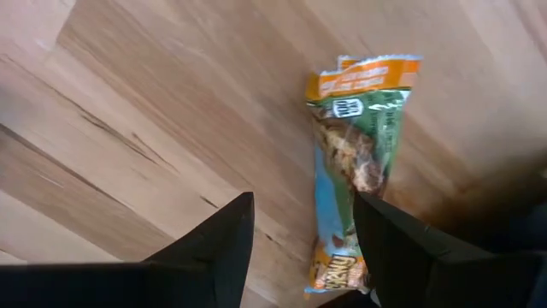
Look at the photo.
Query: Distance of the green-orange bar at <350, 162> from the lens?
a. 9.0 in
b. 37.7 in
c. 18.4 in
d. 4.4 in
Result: d
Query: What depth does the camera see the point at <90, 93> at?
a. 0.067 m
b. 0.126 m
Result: b
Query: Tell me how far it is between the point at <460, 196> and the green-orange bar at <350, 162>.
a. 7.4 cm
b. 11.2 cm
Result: a
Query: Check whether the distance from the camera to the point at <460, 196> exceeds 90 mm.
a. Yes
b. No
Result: a
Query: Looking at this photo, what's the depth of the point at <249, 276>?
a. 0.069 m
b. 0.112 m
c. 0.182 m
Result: c
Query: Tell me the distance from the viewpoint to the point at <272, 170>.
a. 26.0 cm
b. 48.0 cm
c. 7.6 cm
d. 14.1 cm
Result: d
